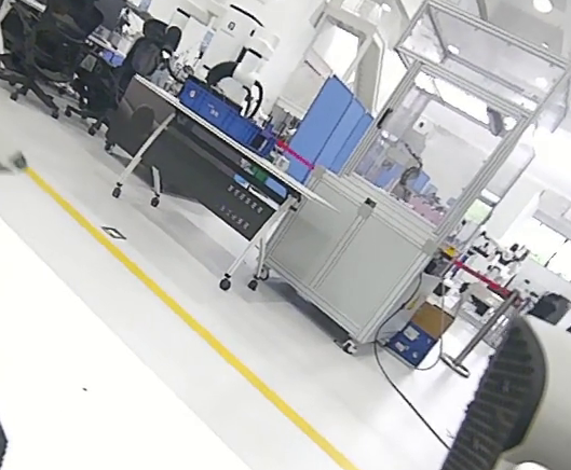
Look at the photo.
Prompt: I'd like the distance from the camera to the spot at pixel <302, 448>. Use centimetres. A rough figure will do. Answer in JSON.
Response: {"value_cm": 199}

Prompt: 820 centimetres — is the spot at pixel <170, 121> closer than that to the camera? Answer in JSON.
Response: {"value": true}

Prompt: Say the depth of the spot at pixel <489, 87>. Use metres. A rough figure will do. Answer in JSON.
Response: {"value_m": 3.15}

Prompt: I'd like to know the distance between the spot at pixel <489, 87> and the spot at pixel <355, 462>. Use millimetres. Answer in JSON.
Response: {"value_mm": 2189}

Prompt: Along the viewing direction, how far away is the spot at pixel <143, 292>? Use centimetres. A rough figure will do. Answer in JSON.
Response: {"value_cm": 242}

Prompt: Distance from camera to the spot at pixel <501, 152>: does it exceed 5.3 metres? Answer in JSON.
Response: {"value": false}

